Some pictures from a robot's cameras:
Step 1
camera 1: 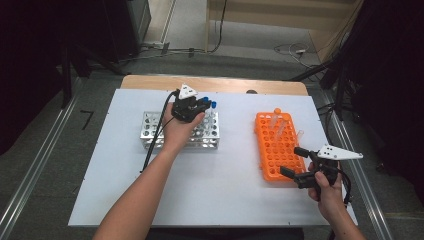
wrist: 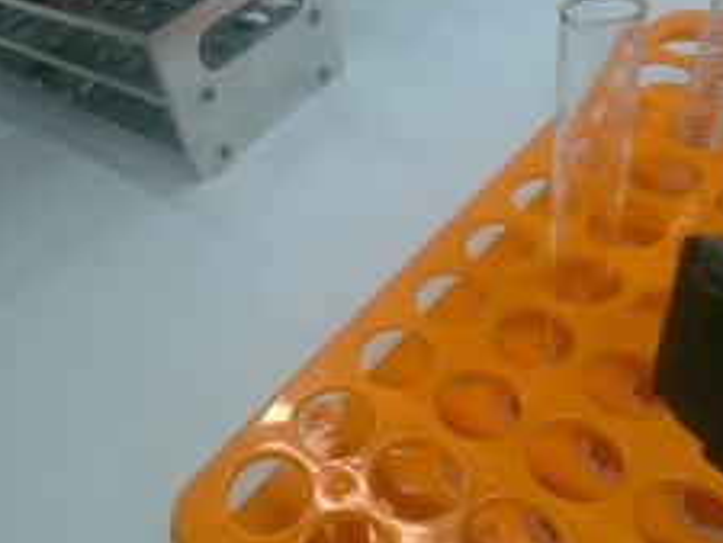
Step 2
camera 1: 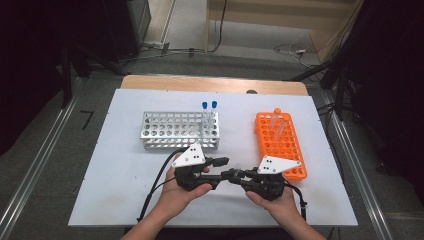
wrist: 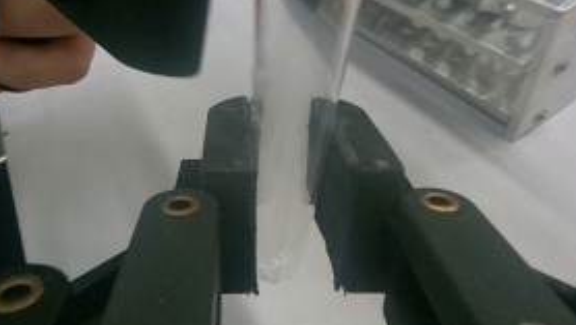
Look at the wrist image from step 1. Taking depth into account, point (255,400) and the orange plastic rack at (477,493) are 9.9 cm apart.
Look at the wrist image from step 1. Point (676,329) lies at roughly 8.9 cm from the camera.
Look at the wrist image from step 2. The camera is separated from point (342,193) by 8.1 cm.
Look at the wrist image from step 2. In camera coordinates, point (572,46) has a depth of 20.3 cm.
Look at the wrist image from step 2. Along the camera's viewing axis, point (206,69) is 30.2 cm out.
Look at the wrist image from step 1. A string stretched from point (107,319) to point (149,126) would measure 10.1 cm.
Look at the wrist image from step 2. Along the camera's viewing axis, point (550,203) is 20.9 cm out.
